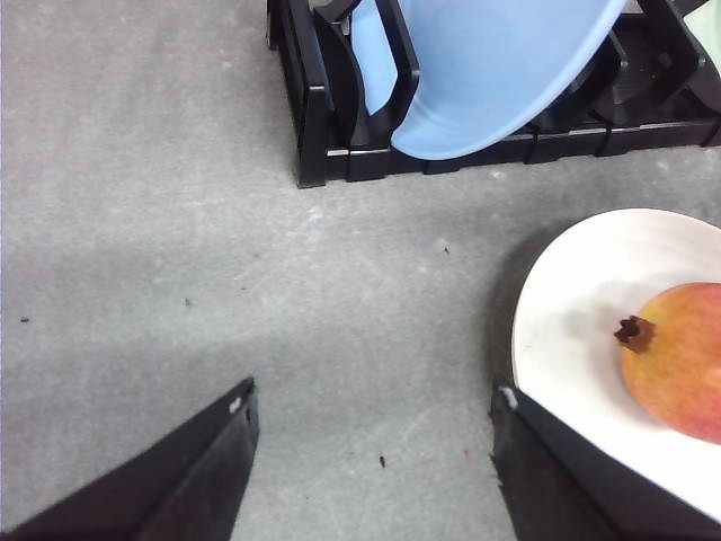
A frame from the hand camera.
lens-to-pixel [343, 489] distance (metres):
0.240
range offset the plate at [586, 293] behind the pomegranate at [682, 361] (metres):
0.075
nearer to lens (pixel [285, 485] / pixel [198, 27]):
pixel [285, 485]
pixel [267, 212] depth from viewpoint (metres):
0.291
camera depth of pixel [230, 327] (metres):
0.260
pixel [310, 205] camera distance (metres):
0.299
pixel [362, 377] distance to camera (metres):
0.264
